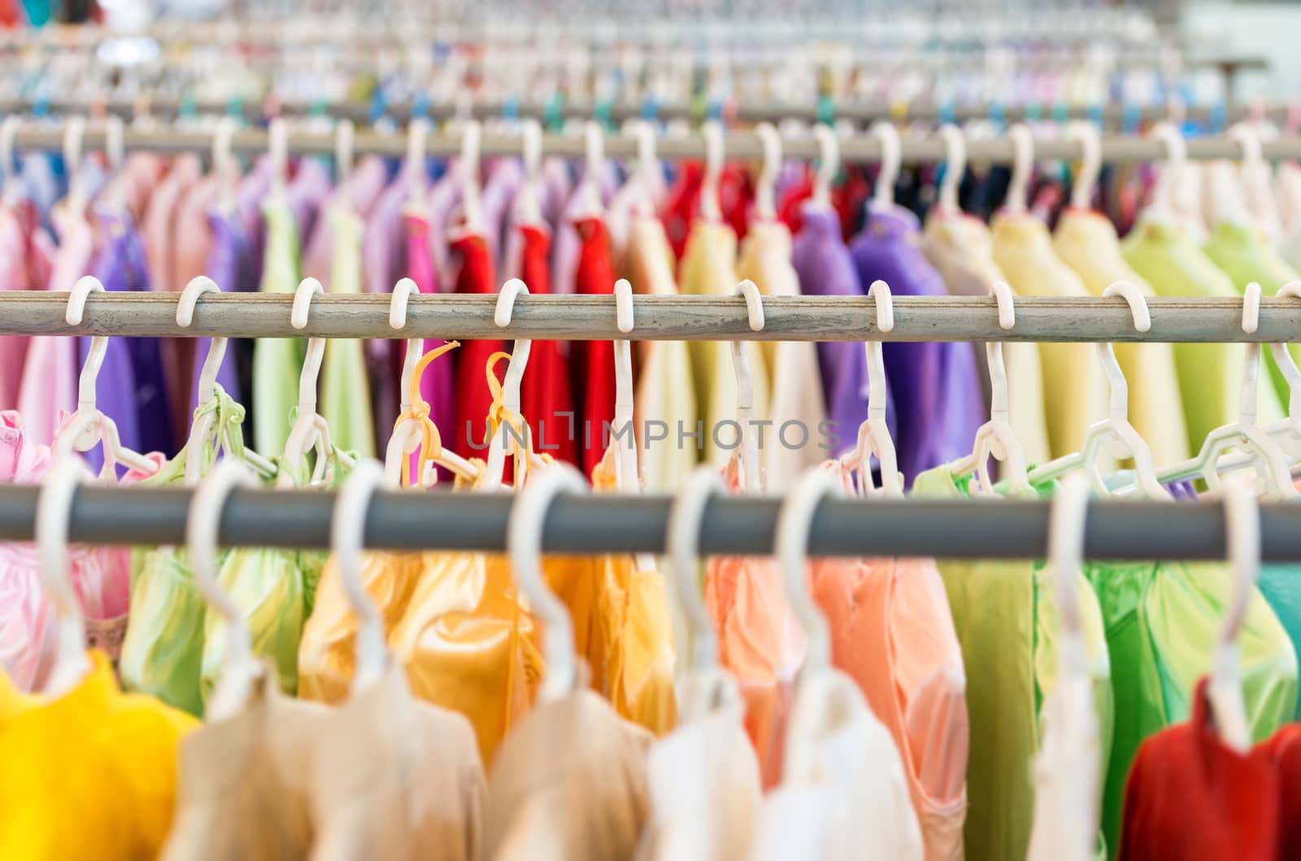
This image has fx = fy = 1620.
Of the light green garment at (x=276, y=351) and the white plastic hanger at (x=1235, y=614), which is a longer way from the camera?
=> light green garment
What distance is the red garment at (x=593, y=351) from the camera at in cm? Roughly is fine.
=> 133
